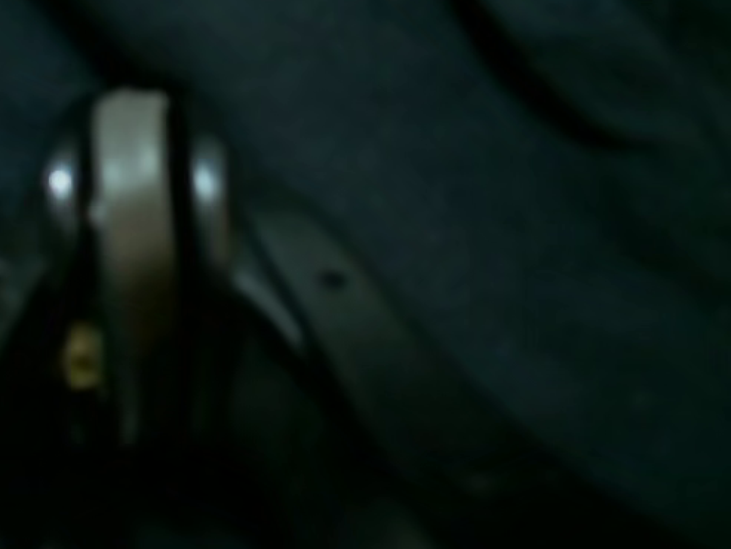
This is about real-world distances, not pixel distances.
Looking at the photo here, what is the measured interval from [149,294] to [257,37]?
53 millimetres

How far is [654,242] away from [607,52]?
3.0cm

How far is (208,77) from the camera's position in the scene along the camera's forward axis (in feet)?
0.39

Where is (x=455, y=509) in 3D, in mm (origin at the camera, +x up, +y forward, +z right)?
(-16, 59, 6)

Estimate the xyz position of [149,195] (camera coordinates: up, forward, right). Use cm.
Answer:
(0.9, 8.6, -2.3)

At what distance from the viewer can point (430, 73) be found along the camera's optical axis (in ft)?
0.43

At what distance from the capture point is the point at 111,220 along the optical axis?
85mm

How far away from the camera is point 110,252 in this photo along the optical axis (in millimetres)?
85

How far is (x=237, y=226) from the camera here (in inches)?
3.41

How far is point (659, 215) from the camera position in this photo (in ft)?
0.45

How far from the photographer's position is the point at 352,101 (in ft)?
0.42

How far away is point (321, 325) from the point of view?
76 mm

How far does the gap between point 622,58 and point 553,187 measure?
2.1cm

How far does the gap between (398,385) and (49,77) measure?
0.08m

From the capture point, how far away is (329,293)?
0.261 feet

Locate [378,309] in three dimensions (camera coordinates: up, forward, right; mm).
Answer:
(-3, 79, 1)

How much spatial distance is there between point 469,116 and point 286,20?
0.03 m
